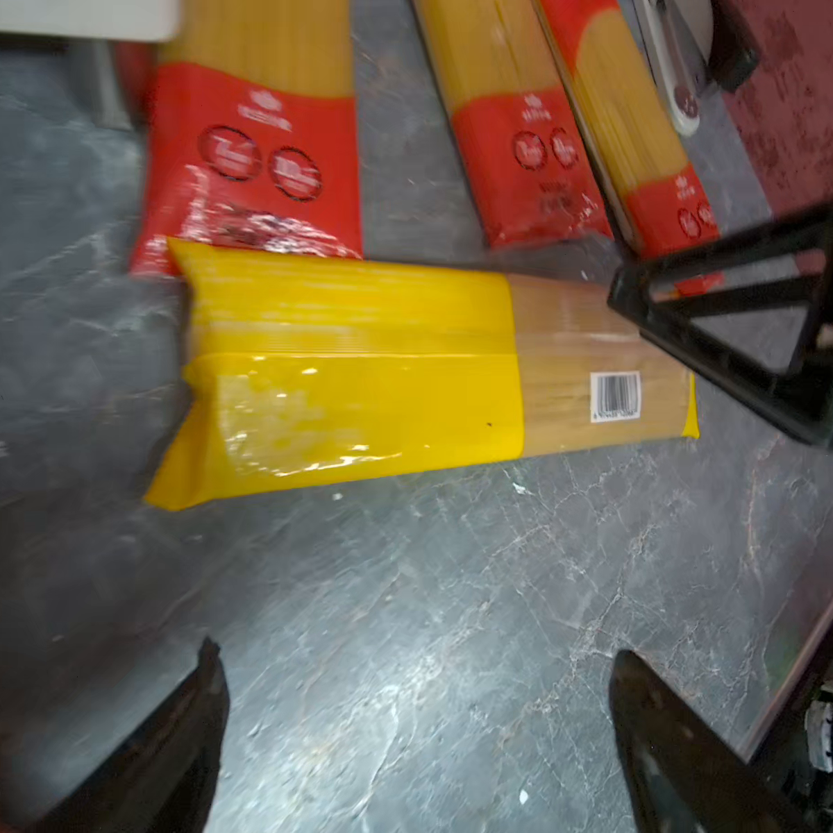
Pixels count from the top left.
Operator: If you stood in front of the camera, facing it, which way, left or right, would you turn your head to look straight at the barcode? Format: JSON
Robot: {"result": "left"}
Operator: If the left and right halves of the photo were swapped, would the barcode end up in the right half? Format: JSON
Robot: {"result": "no"}
